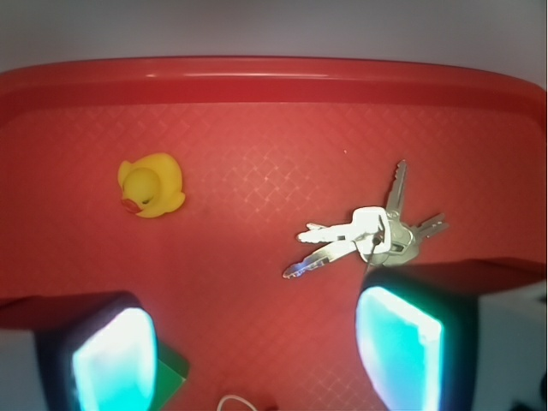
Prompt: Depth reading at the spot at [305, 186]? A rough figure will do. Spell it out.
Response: Fifteen centimetres.

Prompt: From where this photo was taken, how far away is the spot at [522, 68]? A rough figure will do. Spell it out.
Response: Fifteen centimetres.

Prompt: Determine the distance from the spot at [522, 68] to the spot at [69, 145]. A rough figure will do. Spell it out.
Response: Twenty-six centimetres.

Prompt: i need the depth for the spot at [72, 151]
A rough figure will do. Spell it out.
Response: Thirteen centimetres.

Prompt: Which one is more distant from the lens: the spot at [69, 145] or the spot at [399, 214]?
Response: The spot at [399, 214].

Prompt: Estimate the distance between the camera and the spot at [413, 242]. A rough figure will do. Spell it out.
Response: Sixteen centimetres.

